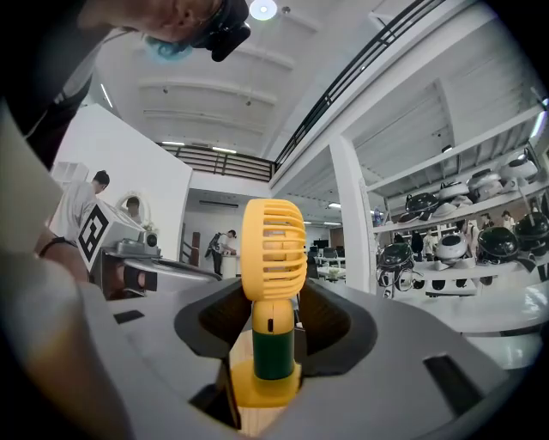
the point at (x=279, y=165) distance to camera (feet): 12.9
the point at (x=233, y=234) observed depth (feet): 13.5
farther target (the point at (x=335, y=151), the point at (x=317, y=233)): point at (x=317, y=233)
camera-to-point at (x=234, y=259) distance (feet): 12.2
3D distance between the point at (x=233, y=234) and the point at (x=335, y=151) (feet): 12.1
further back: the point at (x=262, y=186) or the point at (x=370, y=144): point at (x=262, y=186)
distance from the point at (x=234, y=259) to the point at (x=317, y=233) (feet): 12.9
